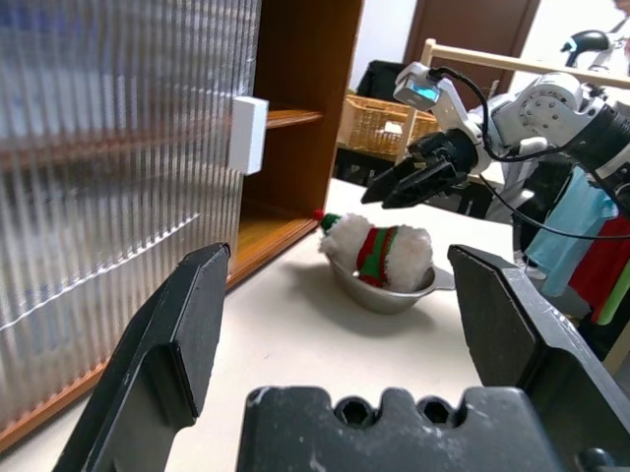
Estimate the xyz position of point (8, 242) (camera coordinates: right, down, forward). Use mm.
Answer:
(-154, 2, 191)

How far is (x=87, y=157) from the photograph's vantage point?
0.707 ft

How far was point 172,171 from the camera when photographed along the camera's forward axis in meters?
0.276

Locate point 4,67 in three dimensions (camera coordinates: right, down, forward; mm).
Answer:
(-139, -76, 170)

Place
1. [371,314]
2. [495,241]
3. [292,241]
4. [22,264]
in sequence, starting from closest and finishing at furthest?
1. [22,264]
2. [371,314]
3. [292,241]
4. [495,241]

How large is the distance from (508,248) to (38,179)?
618 mm

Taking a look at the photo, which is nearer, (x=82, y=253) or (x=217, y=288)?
(x=217, y=288)

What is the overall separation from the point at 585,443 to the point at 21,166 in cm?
23.6

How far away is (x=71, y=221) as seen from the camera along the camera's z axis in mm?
218

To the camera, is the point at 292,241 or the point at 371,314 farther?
the point at 292,241

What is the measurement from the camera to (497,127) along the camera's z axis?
16.73 inches

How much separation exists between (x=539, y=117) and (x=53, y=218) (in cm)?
43.4

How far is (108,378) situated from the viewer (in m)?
0.063

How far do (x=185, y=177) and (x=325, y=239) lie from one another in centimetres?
18.2

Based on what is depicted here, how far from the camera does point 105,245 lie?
243 millimetres

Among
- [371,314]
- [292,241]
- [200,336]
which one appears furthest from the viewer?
[292,241]

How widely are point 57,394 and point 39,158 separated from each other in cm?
14.6

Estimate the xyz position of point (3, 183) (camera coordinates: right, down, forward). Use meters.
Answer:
(-0.149, -0.026, 0.181)

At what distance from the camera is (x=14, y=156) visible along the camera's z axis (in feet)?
0.599

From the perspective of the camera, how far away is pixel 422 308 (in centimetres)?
40.3

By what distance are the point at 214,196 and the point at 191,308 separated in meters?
0.265

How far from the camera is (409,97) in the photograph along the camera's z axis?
420 mm
